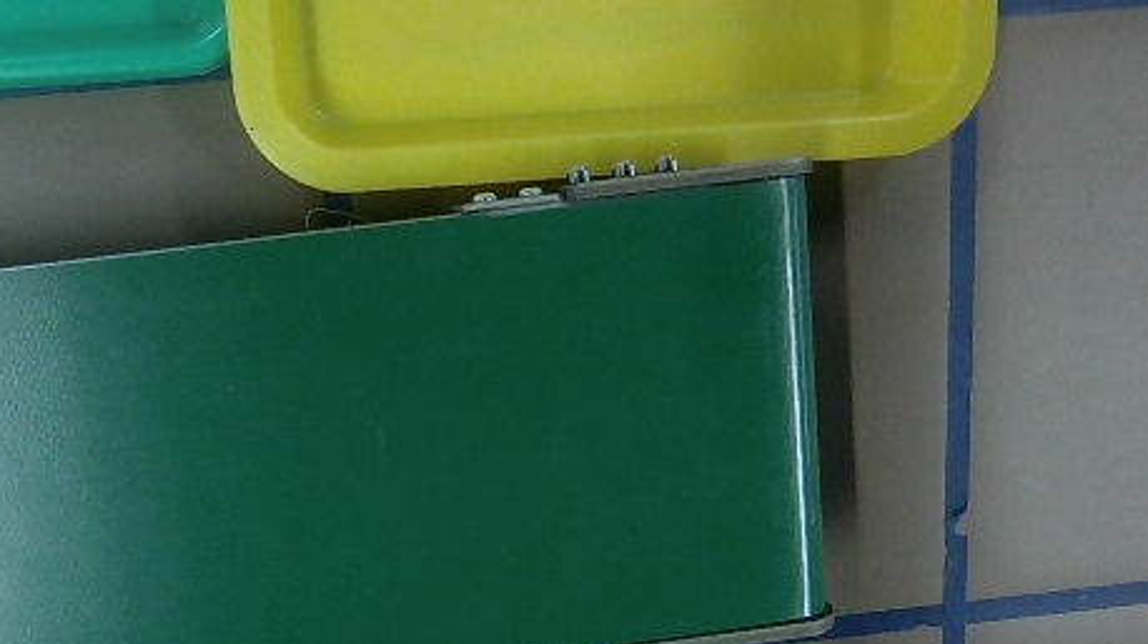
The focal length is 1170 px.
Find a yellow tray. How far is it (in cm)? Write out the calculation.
Pixel: (447, 21)
Opposite edges: (229, 25), (993, 25)
Apparent span = 993 - 229 = 764 px
Real span ≈ 26.5 cm
Distance = focal length · real span / apparent span = 1170 · 26.5 / 764 = 40.6 cm
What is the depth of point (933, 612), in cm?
48.7
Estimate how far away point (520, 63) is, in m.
0.425
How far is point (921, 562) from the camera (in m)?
0.482
